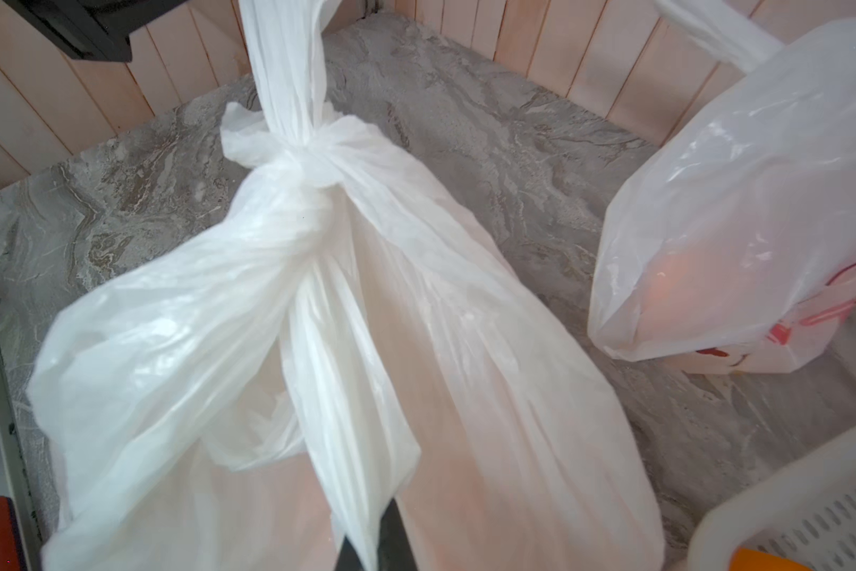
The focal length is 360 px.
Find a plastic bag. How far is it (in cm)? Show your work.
Location: (754, 235)
Opposite edges: (748, 75), (748, 371)
Apparent size = 371 - 75 = 296 px
Physical size: about 17.8 cm
Distance = focal length * physical size / apparent size = 360 * 17.8 / 296 = 21.6 cm
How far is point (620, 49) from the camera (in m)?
0.443
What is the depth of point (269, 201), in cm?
9.1
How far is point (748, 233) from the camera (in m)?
0.219
